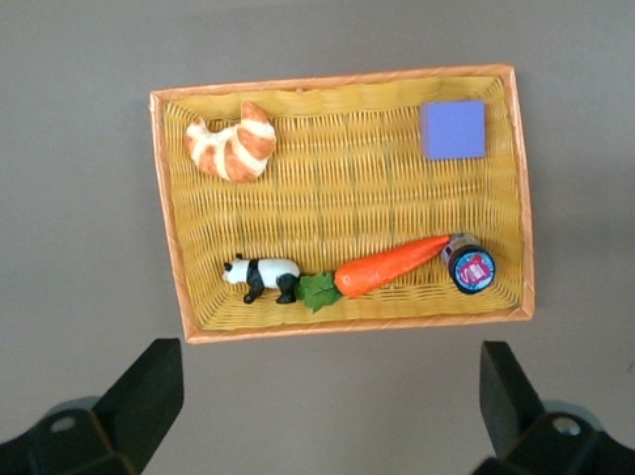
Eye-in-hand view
The estimated width of the small jar is 4.6 centimeters.
To fit around the purple block, the fingers should spread 6.9 centimeters.
